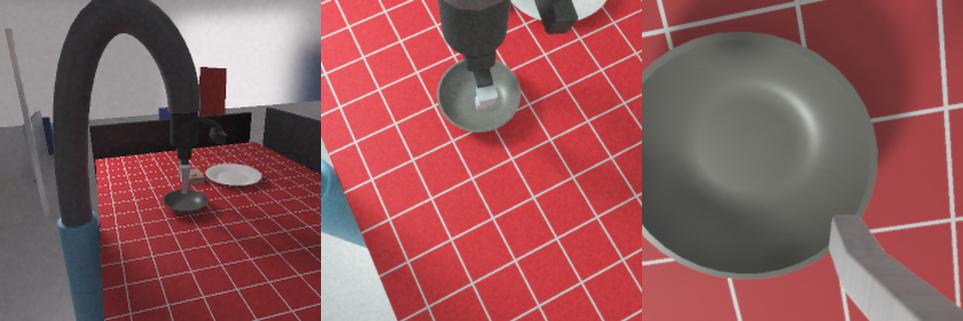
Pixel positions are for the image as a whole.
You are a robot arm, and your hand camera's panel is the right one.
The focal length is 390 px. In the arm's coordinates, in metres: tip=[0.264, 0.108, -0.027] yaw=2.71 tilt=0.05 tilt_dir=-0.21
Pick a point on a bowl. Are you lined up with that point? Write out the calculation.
Bowl: at (742, 154)
Going straight down, the gripper lands at: (746, 155)
Offset right in the image ≈ -0.002 m
Offset up in the image ≈ 0.000 m
Image right, in the arm's axes = (cos(yaw), sin(yaw)) = (cos(2.71), sin(2.71)) = (-0.908, 0.418)
Image up, in the arm's axes = (-sin(yaw), cos(yaw)) = (-0.418, -0.908)
Move = offset right · image right + offset up · image up = -0.002 · (-0.908, 0.418) + 0.000 · (-0.418, -0.908) = (0.002, -0.001) m
Goal = tip + move = (0.264, 0.108) + (0.002, -0.001) = (0.266, 0.107) m
Length of the move = √(0.002² + (-0.001)²) = 0.002 m
Lined up (within 0.02 m)? 0.002 < 0.02, so yes
